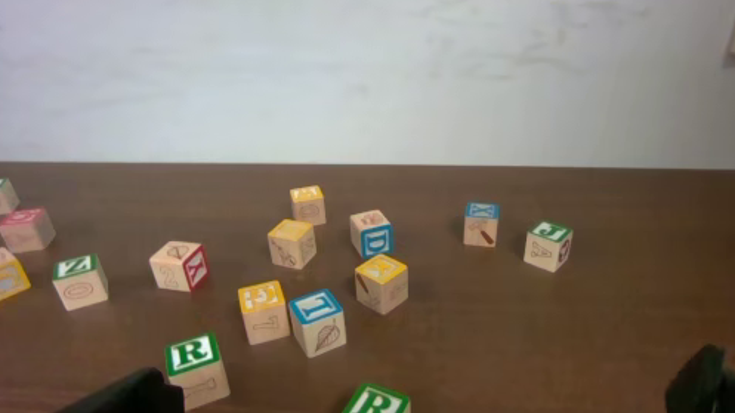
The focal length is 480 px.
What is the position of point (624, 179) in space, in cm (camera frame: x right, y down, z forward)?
(31.5, -3.3, 56.4)

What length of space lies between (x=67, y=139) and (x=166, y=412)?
703 millimetres

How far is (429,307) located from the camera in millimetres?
377

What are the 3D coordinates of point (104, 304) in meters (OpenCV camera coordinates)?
(-0.214, 0.080, 0.405)

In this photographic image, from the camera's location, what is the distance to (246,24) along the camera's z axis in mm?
575

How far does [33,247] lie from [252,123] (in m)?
0.27

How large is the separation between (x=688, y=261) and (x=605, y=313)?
0.400ft

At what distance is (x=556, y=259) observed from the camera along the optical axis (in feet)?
1.32

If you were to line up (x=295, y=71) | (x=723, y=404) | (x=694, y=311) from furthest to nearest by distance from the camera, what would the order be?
(x=295, y=71)
(x=694, y=311)
(x=723, y=404)

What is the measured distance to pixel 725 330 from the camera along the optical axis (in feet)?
1.08

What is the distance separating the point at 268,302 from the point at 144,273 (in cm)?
16.1

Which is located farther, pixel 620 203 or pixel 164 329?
pixel 620 203

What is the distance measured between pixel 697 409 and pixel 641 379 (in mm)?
261

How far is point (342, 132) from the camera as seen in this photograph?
2.047 ft

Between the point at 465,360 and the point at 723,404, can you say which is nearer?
the point at 723,404

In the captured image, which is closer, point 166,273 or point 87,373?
point 87,373

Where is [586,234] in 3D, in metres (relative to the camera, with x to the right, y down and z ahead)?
(0.217, 0.028, 0.458)

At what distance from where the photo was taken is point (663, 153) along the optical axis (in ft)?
1.91

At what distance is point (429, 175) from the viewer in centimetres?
59.9

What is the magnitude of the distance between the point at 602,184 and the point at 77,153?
690 mm

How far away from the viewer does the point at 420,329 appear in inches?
13.96

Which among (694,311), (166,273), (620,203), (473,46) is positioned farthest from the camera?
(473,46)

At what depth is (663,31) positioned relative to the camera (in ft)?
1.70
